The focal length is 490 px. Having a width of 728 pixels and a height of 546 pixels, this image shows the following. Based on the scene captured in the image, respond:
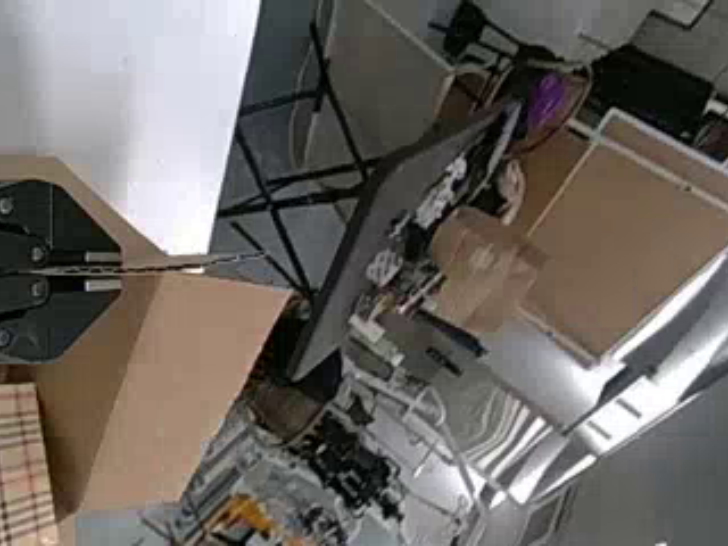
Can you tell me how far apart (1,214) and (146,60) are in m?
0.27

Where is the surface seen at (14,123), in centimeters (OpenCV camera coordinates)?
(-21.9, -9.4, 28.8)

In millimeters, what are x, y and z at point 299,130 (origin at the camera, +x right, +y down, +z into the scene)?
(-269, -585, 2004)

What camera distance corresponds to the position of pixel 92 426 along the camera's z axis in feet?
1.00

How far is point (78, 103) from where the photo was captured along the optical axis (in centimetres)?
31.4

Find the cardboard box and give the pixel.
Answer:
(178, 385)

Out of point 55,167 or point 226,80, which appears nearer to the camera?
point 55,167

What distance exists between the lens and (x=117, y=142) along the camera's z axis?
359 mm

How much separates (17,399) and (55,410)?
2.7 centimetres

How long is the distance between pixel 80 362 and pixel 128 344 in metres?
0.05

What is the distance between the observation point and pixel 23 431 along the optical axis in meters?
0.31

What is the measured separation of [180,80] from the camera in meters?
0.37

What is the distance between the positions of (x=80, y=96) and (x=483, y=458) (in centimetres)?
518.7

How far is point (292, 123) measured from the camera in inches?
77.99

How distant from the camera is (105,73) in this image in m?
0.32

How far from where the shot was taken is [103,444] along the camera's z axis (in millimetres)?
309

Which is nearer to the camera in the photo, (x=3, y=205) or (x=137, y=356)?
(x=3, y=205)
